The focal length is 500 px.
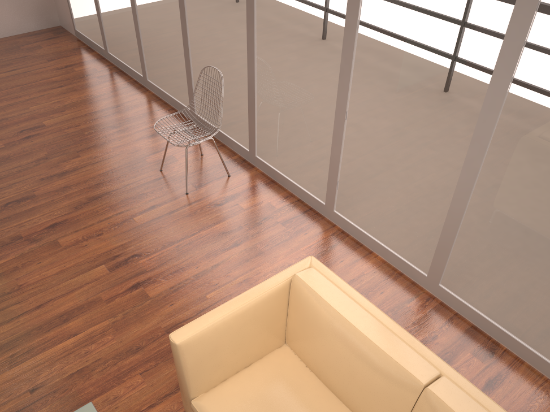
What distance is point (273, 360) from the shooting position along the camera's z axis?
8.25 feet

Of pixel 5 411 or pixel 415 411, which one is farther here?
pixel 5 411

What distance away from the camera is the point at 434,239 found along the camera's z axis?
10.6ft

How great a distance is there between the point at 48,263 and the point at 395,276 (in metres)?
2.53

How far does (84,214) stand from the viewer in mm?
4074

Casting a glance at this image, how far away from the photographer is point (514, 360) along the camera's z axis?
3.02m

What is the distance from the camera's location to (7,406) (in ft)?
8.83

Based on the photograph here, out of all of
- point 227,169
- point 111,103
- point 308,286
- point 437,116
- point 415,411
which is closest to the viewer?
point 415,411

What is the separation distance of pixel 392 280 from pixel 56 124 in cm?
379

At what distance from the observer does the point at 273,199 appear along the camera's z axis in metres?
4.28

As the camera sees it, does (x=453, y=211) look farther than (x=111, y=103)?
No

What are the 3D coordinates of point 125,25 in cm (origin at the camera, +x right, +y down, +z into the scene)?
(-166, -200, 575)

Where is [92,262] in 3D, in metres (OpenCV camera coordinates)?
(-1.34, 0.42, 3.63)

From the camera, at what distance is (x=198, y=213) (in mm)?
4111

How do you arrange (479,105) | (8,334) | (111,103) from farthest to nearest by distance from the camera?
(111,103)
(8,334)
(479,105)

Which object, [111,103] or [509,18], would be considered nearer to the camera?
[509,18]

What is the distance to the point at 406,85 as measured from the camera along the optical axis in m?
2.99

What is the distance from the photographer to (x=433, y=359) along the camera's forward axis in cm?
207

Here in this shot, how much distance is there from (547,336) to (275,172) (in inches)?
97.1

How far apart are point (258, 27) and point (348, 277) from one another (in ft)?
6.51

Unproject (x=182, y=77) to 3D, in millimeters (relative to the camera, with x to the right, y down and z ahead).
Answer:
(-924, -1284, 5141)

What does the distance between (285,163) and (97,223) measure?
5.30 feet

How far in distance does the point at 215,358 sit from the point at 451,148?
176 cm
